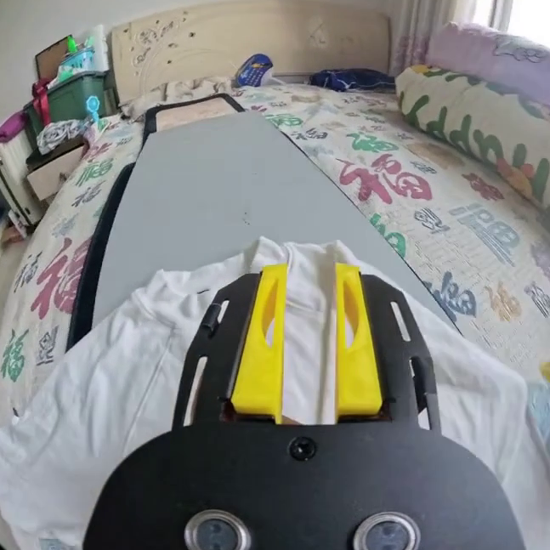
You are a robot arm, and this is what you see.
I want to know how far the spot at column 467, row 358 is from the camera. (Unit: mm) 232
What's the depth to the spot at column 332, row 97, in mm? 1041
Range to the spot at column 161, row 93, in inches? 43.9
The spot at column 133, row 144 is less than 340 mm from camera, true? No.
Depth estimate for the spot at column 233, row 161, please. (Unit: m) 0.584
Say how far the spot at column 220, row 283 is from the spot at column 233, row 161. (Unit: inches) 15.7
